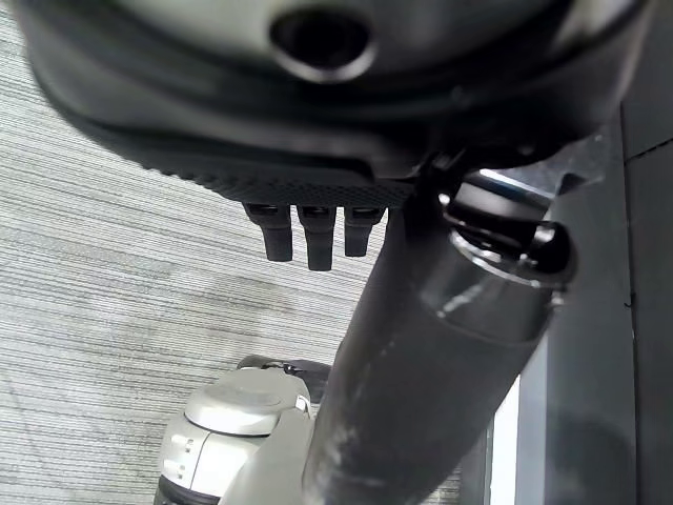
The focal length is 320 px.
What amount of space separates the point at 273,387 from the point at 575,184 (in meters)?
0.299

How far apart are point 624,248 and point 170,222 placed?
0.878 m

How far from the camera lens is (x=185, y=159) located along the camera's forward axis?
6.0 centimetres

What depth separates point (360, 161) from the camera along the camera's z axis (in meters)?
0.061

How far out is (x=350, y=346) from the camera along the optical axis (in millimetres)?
88

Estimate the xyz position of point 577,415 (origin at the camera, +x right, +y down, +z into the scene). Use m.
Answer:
(0.406, 0.266, 0.579)

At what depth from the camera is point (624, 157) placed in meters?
0.734

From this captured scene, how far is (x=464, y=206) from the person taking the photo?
0.065 m

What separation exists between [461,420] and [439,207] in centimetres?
5.0

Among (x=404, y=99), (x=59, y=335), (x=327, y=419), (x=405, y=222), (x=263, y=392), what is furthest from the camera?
(x=59, y=335)

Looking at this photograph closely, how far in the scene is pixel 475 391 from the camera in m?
0.072

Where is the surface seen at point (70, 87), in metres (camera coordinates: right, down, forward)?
(-0.042, -0.027, 0.048)

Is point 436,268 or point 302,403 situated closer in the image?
point 436,268

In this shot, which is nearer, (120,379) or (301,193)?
(301,193)

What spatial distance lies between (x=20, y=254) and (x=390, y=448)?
595 mm

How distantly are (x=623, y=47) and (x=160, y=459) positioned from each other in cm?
29.0

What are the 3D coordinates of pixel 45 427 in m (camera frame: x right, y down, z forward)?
(-0.413, 0.217, 0.432)

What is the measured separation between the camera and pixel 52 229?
45.9 cm

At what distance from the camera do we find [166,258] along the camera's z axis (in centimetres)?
49.2

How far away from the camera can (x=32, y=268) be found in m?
0.446

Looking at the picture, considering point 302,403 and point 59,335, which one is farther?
point 59,335

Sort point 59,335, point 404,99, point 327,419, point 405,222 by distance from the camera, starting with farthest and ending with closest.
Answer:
point 59,335, point 327,419, point 405,222, point 404,99

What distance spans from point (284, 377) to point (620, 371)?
0.661 meters
